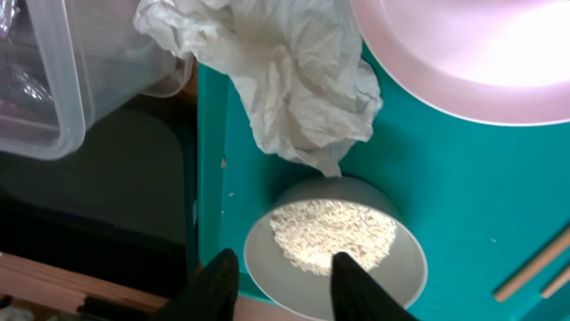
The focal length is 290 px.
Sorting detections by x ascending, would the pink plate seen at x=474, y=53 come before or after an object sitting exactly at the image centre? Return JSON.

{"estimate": "after"}

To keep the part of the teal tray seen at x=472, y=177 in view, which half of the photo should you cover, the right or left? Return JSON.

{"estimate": "left"}

